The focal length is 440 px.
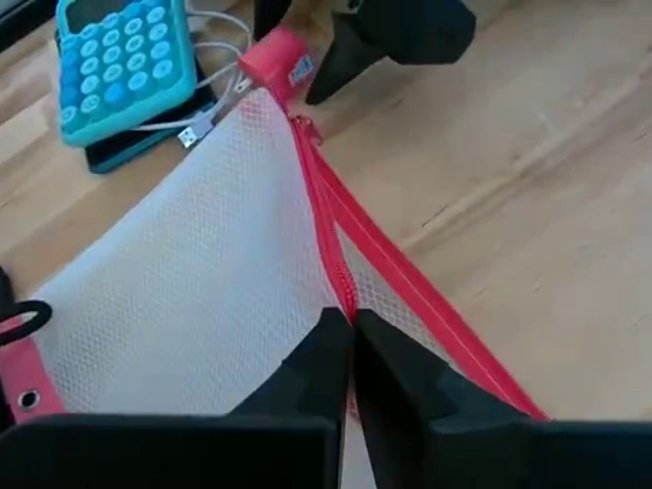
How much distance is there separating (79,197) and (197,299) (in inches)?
5.97

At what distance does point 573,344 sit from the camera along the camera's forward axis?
22.1cm

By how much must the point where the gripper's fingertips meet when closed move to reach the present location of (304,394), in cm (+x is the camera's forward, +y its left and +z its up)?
(-4.8, 0.5, -0.1)

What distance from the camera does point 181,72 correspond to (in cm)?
29.8

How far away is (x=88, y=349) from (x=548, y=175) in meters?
0.28

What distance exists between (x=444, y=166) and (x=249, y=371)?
166mm

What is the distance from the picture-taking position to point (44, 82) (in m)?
0.38

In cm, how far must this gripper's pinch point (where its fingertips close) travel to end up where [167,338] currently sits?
16.2

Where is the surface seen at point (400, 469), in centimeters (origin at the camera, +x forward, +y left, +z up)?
(6.5, -1.1, -3.3)

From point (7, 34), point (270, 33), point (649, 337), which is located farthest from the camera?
point (7, 34)

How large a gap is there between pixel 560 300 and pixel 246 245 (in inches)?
6.58

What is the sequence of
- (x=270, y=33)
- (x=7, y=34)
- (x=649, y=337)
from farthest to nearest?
1. (x=7, y=34)
2. (x=270, y=33)
3. (x=649, y=337)

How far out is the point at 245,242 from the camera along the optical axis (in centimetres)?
24.8

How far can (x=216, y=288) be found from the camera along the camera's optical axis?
0.800 feet

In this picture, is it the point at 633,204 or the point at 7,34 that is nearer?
the point at 633,204

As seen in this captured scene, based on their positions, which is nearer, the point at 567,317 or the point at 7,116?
the point at 567,317

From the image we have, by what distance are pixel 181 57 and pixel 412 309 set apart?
232 mm

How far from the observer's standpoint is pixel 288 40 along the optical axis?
0.30 metres

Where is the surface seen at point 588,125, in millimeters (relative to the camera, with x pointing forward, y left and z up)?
(266, -153, 69)

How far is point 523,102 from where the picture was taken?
28.1 cm

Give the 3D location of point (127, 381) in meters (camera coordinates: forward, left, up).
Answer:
(0.233, 0.110, -0.075)

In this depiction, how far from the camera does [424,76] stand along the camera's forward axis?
0.30m

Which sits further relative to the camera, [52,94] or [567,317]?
[52,94]

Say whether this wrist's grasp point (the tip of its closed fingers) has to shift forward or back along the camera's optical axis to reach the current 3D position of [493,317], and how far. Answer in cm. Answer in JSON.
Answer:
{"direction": "forward", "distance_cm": 12.3}

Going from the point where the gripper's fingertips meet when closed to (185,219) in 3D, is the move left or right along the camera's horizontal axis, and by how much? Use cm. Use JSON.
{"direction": "left", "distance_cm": 8.7}

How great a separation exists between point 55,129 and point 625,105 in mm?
412

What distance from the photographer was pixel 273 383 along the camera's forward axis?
65 millimetres
